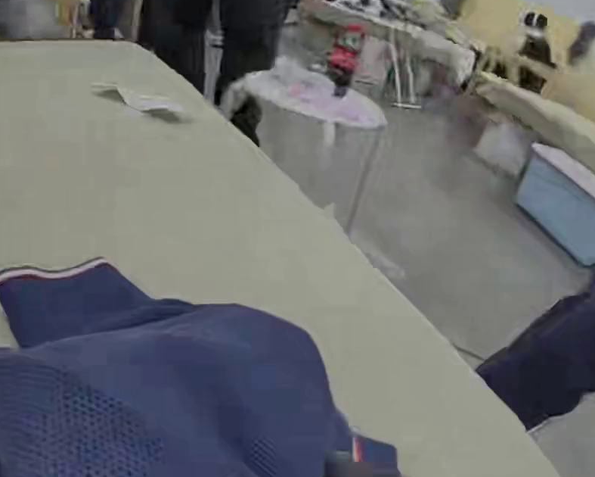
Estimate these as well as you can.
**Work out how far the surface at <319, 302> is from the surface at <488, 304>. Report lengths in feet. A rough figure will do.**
Straight line: 4 feet.

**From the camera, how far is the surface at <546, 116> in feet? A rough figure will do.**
About 7 feet from the camera.

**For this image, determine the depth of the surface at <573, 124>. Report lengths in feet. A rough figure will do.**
The surface at <573, 124> sits about 7 feet away.

